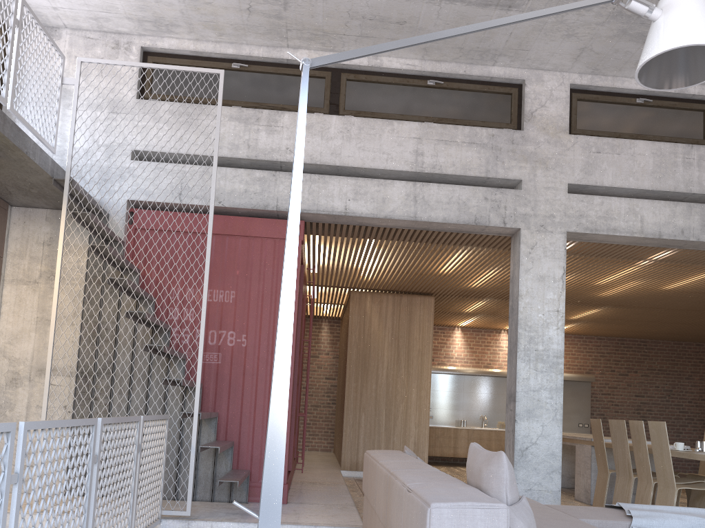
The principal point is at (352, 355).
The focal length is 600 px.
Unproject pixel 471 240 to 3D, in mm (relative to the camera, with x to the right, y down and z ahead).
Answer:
(1449, -1392, 7323)

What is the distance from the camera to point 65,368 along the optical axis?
629 cm

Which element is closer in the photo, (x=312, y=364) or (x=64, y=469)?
(x=64, y=469)

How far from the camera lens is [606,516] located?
14.8ft

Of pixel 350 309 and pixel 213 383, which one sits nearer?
pixel 213 383

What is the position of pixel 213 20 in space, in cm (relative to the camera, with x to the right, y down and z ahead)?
(-146, -351, 634)

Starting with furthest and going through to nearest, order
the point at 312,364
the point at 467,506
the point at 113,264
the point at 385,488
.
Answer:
the point at 312,364 > the point at 113,264 > the point at 385,488 > the point at 467,506

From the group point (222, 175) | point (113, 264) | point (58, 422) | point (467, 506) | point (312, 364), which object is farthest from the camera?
point (312, 364)

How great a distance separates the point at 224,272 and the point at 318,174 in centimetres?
159

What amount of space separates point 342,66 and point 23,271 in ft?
13.6

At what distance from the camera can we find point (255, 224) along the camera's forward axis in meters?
6.65

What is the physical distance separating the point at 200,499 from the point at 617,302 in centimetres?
800

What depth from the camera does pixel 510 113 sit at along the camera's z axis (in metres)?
6.96

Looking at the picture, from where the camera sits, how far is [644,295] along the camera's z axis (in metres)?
9.91

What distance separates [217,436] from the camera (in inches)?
254

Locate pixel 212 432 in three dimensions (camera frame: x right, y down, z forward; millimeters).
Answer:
(-1471, 820, 6339)

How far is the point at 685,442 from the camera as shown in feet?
48.5

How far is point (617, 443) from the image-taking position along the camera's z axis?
7.20 meters

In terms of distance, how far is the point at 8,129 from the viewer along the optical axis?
468 cm

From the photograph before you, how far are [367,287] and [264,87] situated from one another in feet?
13.9

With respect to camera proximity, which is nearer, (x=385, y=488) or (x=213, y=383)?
(x=385, y=488)

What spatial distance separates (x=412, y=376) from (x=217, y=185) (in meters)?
5.13

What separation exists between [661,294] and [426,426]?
4.39m
